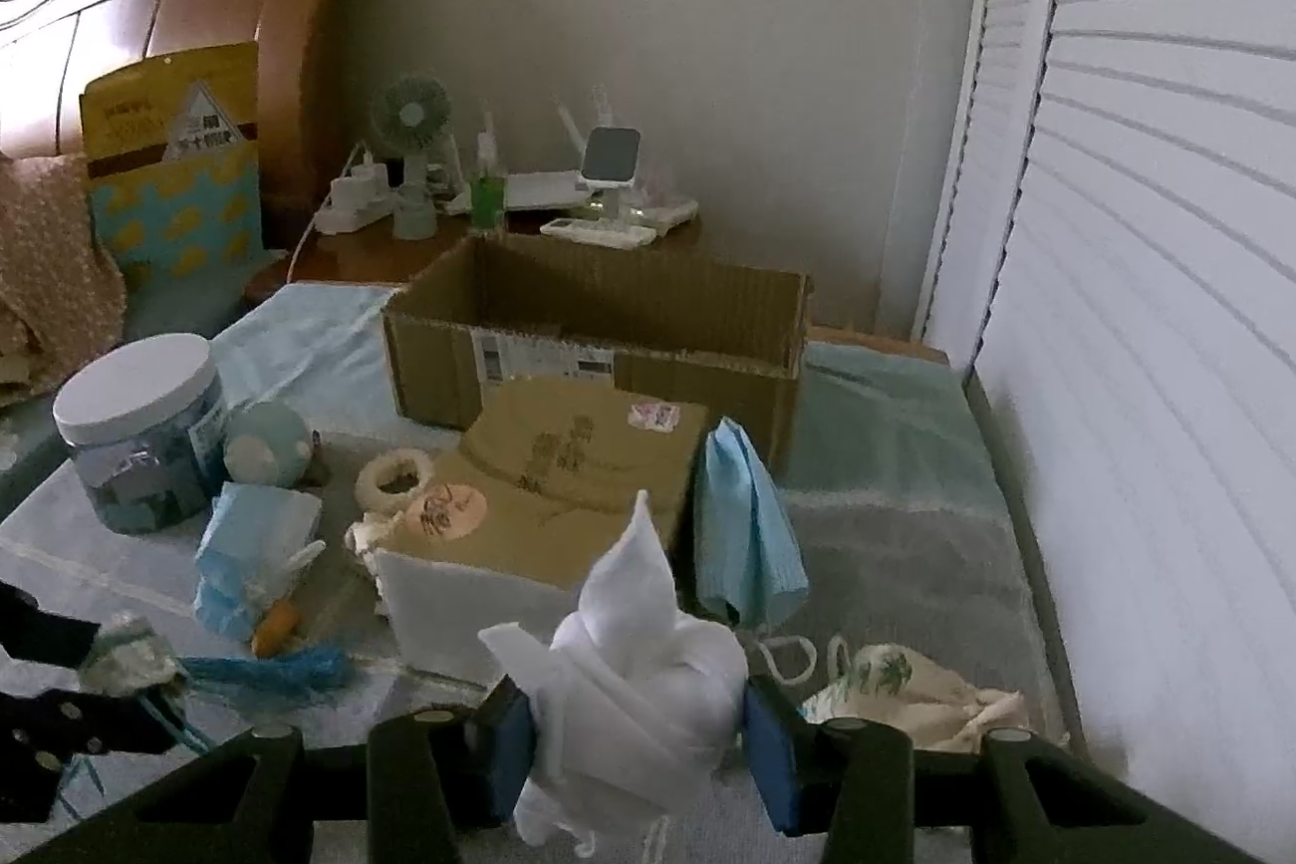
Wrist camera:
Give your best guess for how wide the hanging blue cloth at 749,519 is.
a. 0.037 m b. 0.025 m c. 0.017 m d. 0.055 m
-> a
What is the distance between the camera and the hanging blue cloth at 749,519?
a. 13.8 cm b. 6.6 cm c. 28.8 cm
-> c
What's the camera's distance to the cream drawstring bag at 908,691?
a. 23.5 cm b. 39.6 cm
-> a
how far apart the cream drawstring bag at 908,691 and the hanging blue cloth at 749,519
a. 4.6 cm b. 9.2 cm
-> b
